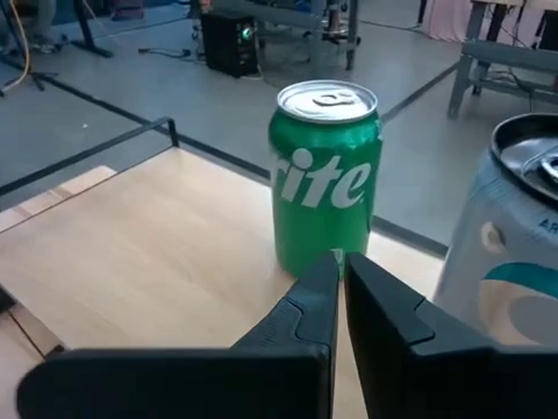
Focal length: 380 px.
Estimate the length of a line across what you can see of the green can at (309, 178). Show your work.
True size ≈ 5.9 cm
Edge pixels: (271, 180), (375, 175)
Apparent size = √((375 - 271)² + (180 - 175)²) = 104 px
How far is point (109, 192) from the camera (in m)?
0.34
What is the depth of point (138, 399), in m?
0.04
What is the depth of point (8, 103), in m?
2.78
